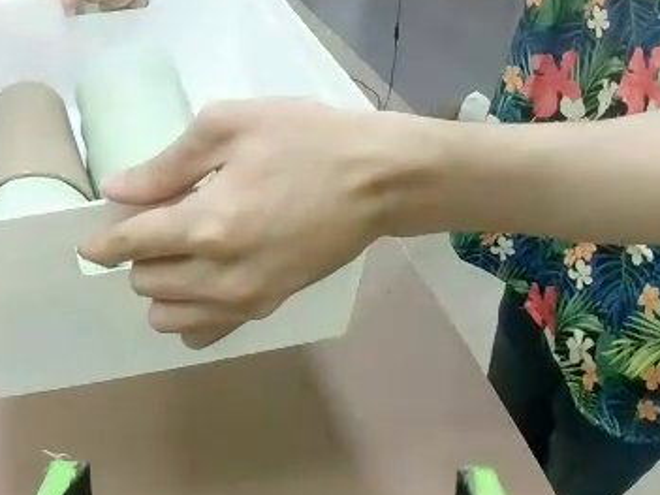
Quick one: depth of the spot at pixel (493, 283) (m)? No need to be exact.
2.12

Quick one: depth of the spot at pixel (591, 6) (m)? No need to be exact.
0.52

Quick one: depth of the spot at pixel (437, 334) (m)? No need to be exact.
0.66

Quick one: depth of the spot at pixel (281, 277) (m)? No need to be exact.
0.28

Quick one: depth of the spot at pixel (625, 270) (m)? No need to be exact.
0.57

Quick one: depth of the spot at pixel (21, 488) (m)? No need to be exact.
0.47

